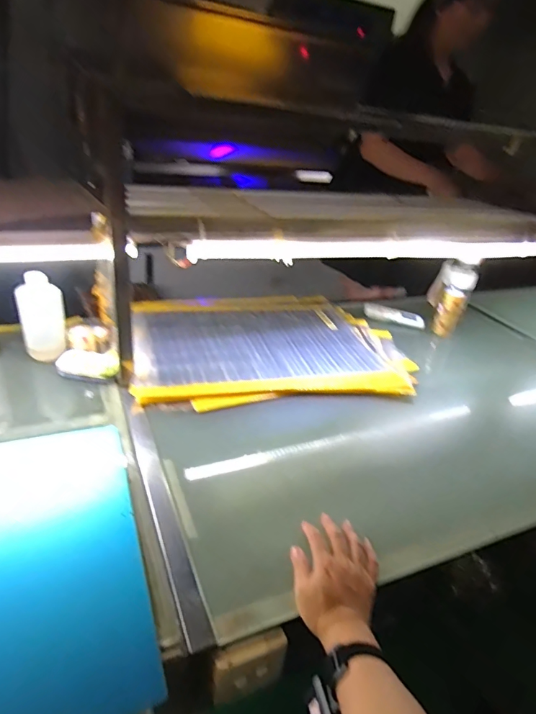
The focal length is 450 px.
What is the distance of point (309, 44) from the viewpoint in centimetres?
221.7

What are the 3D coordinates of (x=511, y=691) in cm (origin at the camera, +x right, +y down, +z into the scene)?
(74.4, 102.3, 137.8)

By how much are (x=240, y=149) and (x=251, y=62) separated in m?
0.46

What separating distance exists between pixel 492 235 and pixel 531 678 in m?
1.32

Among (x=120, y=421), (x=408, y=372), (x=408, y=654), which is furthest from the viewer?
(x=408, y=372)

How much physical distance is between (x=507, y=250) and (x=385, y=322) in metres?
0.34

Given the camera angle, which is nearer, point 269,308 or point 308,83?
point 269,308

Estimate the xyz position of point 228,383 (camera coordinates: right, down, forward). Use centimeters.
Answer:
(-7.6, 5.3, 87.8)

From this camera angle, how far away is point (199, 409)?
0.83m

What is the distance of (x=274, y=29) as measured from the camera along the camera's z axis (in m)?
2.12

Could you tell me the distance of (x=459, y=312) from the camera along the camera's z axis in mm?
1182

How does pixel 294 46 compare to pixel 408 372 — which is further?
pixel 294 46

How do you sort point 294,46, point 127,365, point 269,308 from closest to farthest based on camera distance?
point 127,365 → point 269,308 → point 294,46

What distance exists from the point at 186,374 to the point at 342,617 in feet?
1.74

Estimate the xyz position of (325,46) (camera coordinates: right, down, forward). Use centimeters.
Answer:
(28.7, -155.7, 225.7)

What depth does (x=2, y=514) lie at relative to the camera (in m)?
0.67

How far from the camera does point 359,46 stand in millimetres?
2342

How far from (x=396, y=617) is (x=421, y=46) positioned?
58.35 inches

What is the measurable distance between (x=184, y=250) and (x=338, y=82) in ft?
6.61

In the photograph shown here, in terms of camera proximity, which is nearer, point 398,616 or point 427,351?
point 398,616

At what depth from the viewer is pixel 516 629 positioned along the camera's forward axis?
1.44m

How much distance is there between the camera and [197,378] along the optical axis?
88.6 centimetres

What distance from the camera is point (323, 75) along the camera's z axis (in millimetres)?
2335
